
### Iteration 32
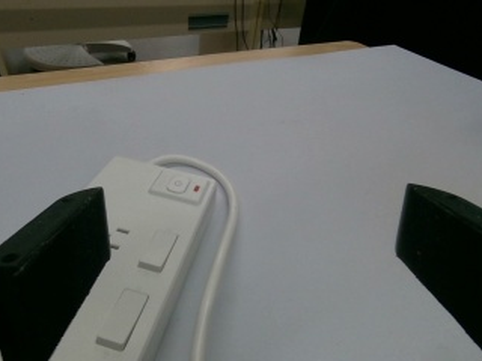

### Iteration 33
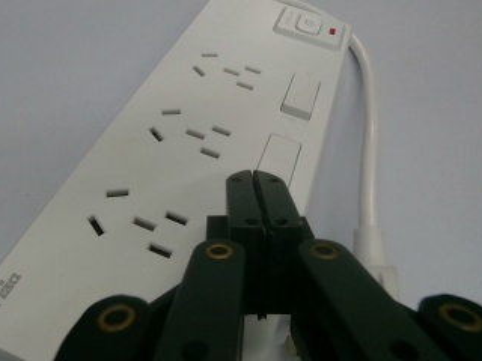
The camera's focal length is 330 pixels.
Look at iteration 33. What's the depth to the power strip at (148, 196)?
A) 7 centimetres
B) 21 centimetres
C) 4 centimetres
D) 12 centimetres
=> D) 12 centimetres
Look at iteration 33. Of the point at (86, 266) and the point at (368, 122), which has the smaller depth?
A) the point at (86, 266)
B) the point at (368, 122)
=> A) the point at (86, 266)
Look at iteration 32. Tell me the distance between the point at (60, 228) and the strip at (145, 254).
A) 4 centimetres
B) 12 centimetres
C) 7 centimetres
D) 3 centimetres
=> B) 12 centimetres
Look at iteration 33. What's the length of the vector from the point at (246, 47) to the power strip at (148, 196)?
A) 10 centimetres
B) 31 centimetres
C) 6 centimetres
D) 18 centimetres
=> A) 10 centimetres
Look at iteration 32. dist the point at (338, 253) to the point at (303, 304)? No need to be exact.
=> 5 centimetres
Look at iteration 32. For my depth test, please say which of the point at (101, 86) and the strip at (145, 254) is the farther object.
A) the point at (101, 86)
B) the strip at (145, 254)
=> A) the point at (101, 86)
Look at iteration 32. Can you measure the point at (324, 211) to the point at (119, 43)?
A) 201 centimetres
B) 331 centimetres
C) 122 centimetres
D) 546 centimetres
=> A) 201 centimetres
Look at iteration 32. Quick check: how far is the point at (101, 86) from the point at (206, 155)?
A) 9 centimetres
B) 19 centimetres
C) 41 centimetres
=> B) 19 centimetres
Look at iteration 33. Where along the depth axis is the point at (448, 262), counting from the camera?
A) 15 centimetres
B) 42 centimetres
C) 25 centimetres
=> A) 15 centimetres
